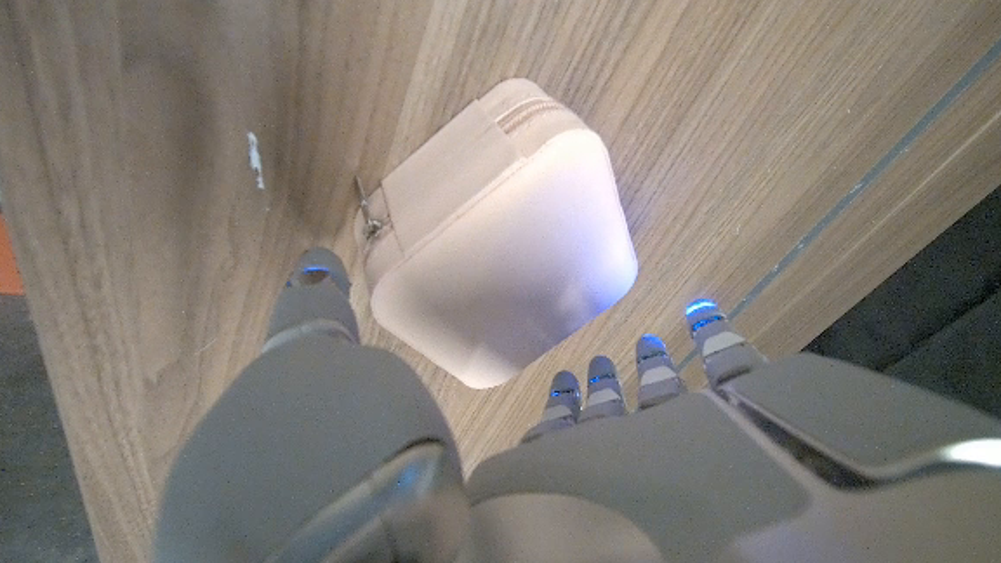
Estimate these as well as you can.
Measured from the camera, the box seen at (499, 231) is 14 cm away.
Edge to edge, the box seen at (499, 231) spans 10 cm.
